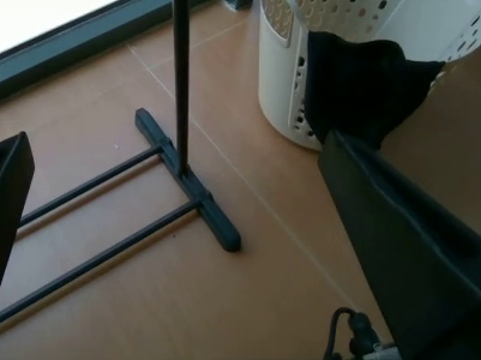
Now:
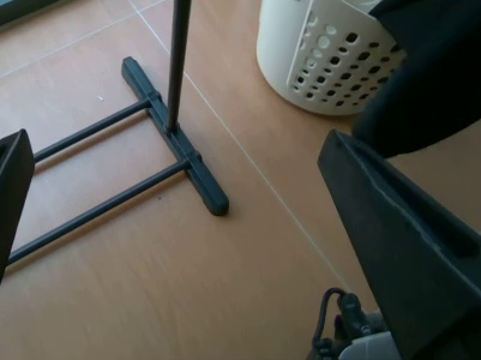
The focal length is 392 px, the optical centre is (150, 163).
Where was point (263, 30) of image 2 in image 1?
[262, 78]
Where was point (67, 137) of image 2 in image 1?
[86, 182]
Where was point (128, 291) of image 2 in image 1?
[146, 327]
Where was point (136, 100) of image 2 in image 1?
[149, 146]
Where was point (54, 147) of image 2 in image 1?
[74, 191]
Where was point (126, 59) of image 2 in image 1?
[139, 110]
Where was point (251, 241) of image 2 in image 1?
[264, 276]
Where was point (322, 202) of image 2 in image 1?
[332, 235]
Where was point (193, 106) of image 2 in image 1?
[203, 150]
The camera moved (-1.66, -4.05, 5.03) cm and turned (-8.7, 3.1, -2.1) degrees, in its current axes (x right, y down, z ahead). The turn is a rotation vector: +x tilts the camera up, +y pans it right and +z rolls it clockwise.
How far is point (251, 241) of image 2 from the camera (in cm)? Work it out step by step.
In image 1: (264, 276)
Lens distortion: small
Without the rotation = (264, 276) rotated by (8.7, -3.1, 2.1) degrees = (235, 216)
Parallax in y = 216 - 241 = -25 px
Pixels from centre = 216 - 163 = 53 px
Depth = (focal length × move down - pixels from centre × move ahead) / parallax = (392 × (-4.05) - 53 × 5.03) / (-25) = (-1587.6 - 266.59) / (-25) = -1854.19 / (-25) = 74.2 cm
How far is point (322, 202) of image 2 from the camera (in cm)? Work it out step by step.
In image 1: (332, 235)
Lens distortion: small
Without the rotation = (332, 235) rotated by (8.7, -3.1, 2.1) degrees = (302, 180)
Parallax in y = 180 - 202 = -22 px
Pixels from centre = 180 - 163 = 17 px
Depth = (focal length × move down - pixels from centre × move ahead) / parallax = (392 × (-4.05) - 17 × 5.03) / (-22) = (-1587.6 - 85.51) / (-22) = -1673.11 / (-22) = 76.1 cm
